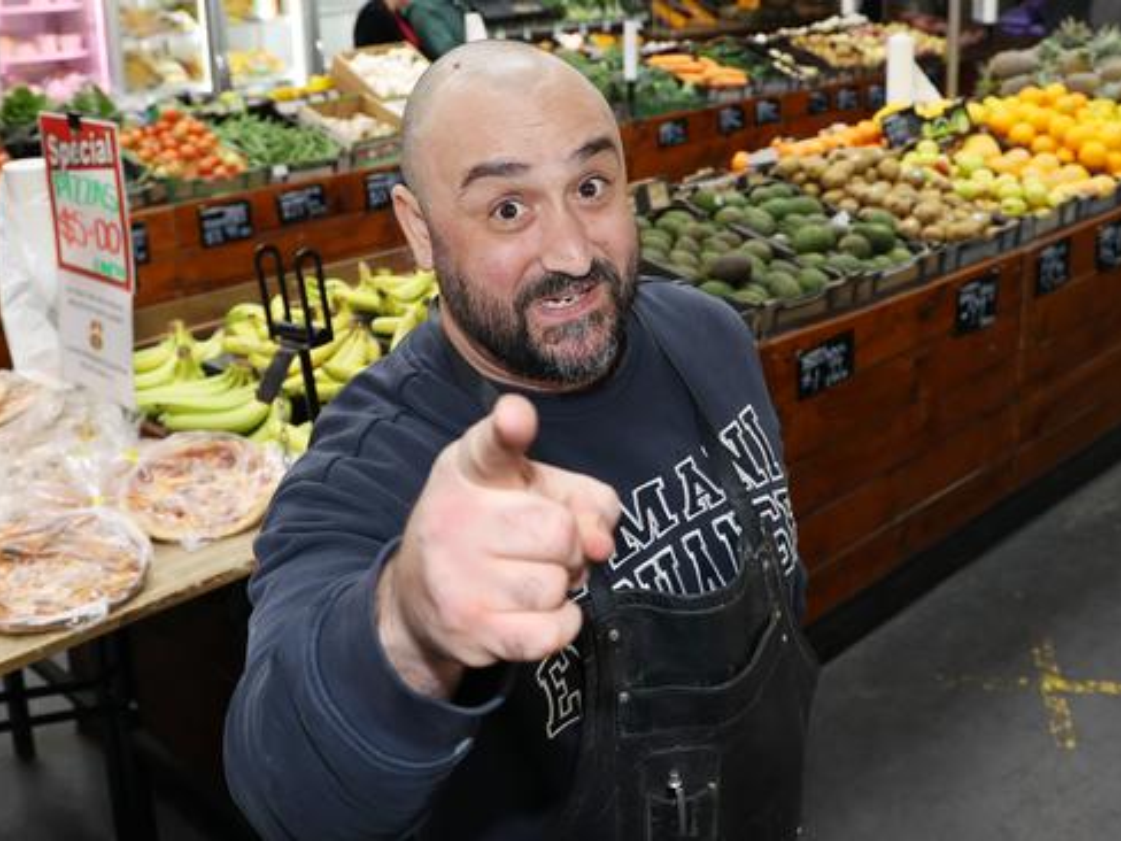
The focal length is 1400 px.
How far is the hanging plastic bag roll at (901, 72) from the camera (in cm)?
609.0
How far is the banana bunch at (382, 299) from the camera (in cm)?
431.2
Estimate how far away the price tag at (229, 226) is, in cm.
626.2
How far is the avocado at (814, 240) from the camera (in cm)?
439.8
